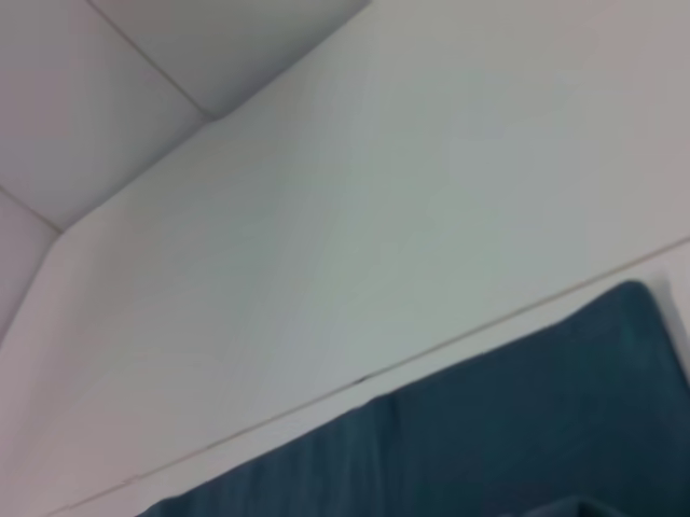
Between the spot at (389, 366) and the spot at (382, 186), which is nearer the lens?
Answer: The spot at (389, 366) is the nearer one.
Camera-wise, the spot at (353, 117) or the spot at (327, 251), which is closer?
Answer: The spot at (327, 251) is closer.
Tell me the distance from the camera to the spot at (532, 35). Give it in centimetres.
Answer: Around 53.5 cm.
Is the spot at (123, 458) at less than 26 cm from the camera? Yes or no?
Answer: No.
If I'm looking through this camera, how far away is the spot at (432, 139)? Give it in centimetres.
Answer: Somewhere near 54.0 cm.
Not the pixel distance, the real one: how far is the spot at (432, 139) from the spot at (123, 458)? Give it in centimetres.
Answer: Best guess: 37.5 cm.
